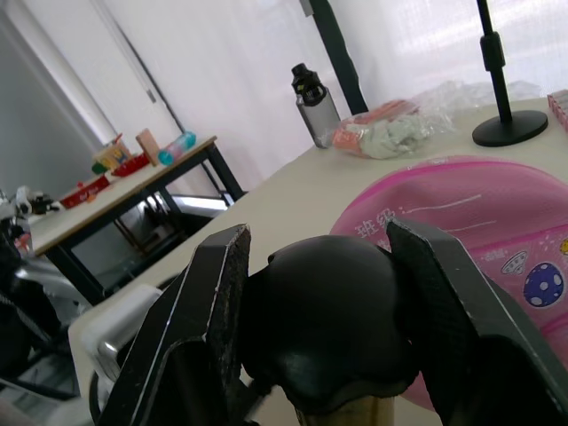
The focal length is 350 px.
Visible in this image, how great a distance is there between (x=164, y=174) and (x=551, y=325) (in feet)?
4.62

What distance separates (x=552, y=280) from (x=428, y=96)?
20.16 inches

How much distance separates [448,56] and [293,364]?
857 millimetres

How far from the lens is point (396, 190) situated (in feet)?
0.78

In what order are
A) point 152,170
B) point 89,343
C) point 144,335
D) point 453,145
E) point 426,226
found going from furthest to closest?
point 152,170, point 453,145, point 89,343, point 426,226, point 144,335

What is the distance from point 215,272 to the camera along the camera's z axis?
0.231ft

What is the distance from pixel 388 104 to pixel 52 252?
1.22 meters

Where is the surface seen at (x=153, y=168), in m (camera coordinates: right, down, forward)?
(-0.600, -0.197, 1.576)

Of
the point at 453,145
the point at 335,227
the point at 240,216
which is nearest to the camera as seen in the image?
the point at 335,227

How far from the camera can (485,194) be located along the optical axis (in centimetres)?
20.4

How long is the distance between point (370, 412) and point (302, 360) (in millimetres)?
19

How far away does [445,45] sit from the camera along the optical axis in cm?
74.4

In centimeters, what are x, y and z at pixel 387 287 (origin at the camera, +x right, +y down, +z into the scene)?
(2.2, 1.6, 7.4)

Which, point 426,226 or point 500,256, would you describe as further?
point 500,256

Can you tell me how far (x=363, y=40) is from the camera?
0.89 metres

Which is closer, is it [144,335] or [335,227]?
[144,335]

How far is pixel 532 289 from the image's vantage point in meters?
0.18

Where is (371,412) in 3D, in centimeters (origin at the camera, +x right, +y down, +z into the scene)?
(1.8, 4.1, 7.1)

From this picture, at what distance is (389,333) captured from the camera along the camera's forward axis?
0.07 meters

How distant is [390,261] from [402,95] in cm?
90.8

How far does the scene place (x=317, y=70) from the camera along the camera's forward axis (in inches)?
41.02

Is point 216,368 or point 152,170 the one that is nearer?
point 216,368

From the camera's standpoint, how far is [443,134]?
0.57 m
